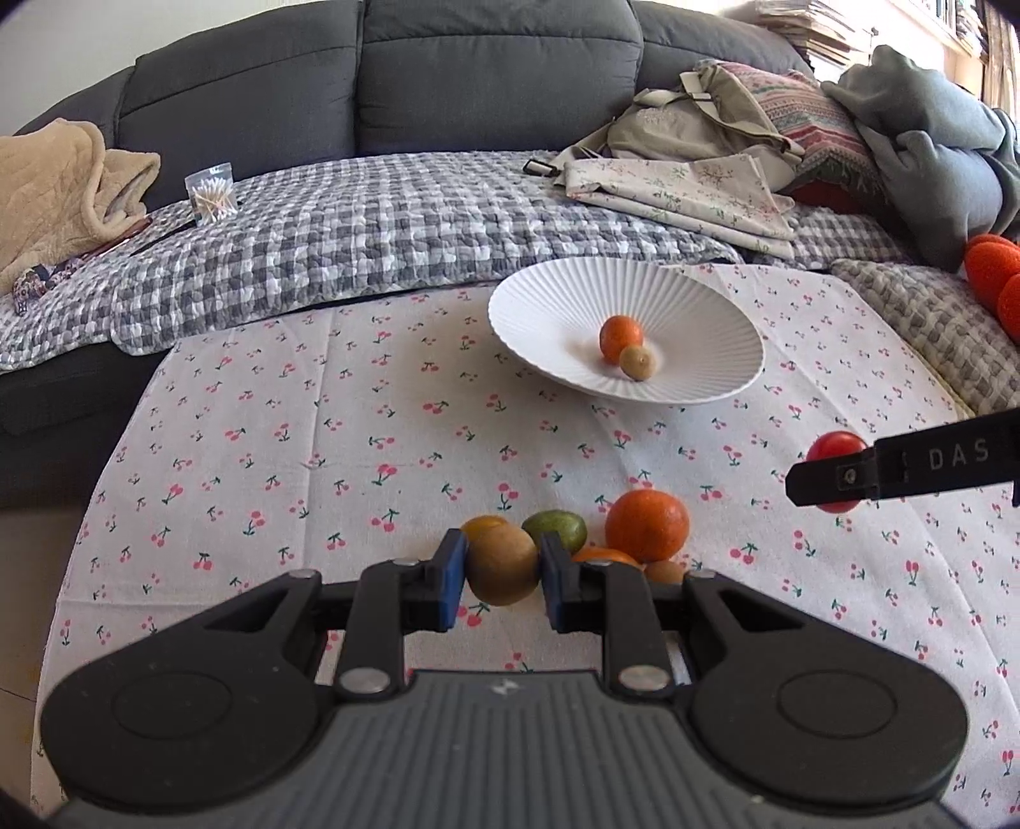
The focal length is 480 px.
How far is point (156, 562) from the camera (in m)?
0.23
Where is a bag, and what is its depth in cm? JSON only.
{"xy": [680, 130], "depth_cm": 67.2}
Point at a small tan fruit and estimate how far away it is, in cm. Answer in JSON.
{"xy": [638, 362], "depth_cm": 32.1}
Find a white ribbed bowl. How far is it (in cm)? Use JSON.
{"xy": [702, 332], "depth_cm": 36.8}
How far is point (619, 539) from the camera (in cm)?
22.4
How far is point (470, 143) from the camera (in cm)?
80.1
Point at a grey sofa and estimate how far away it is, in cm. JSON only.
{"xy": [383, 71], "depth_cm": 73.7}
